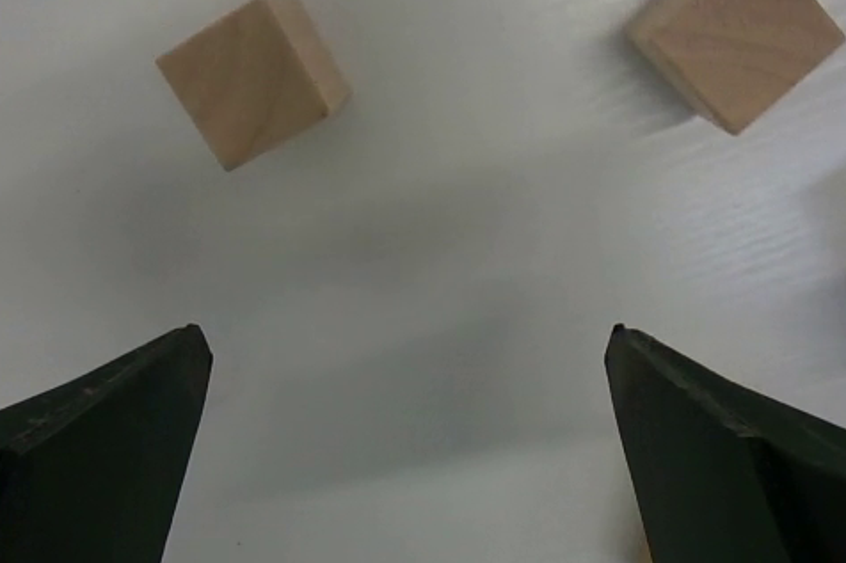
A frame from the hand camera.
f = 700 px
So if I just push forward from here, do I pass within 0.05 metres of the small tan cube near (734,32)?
nope

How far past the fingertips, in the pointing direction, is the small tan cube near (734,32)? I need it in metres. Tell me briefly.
0.048 metres ahead.

